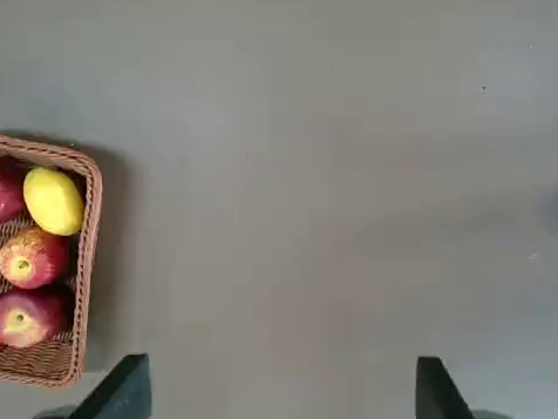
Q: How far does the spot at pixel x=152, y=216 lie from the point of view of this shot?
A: Approx. 596 mm.
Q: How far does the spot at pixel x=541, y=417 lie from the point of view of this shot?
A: Approx. 603 mm.
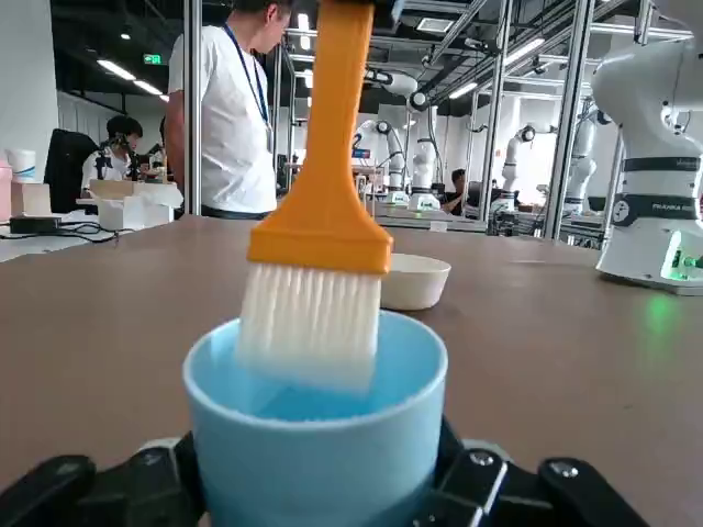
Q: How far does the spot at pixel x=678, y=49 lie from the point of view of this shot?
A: Approx. 632 mm.
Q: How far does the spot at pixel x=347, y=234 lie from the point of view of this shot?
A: Approx. 113 mm.
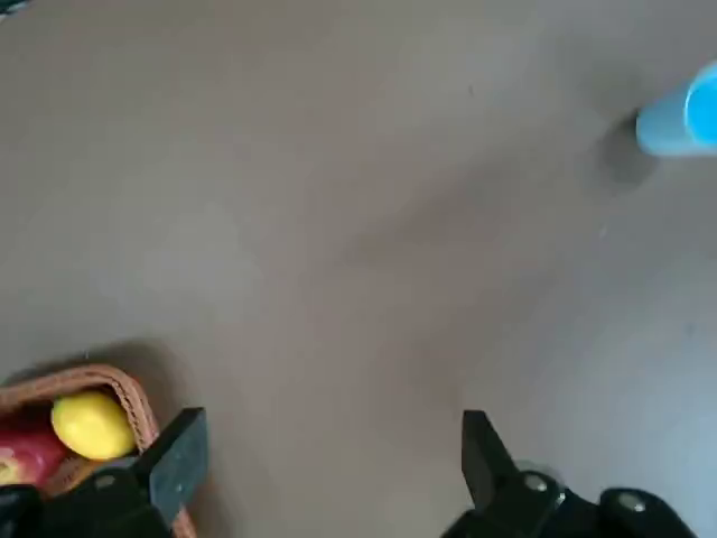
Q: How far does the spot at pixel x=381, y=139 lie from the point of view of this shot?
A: Approx. 472 mm.
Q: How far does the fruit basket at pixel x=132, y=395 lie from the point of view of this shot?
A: Approx. 436 mm.
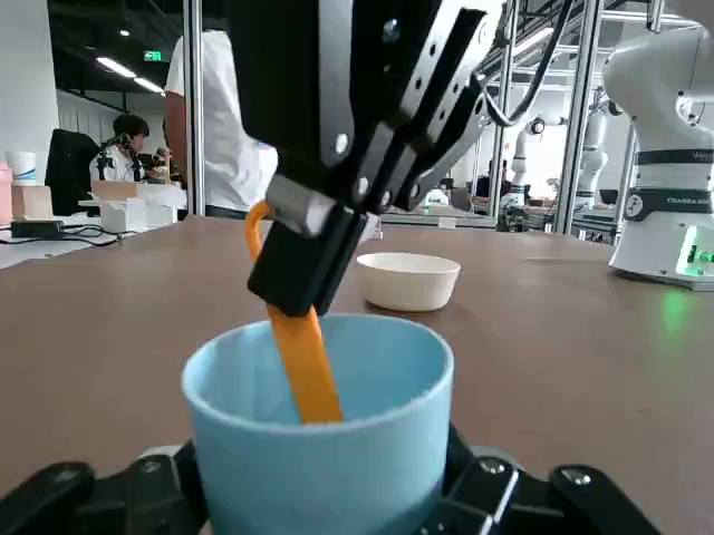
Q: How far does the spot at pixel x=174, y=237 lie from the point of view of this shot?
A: Approx. 918 mm.
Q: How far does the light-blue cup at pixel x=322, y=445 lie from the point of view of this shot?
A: Approx. 86 mm.
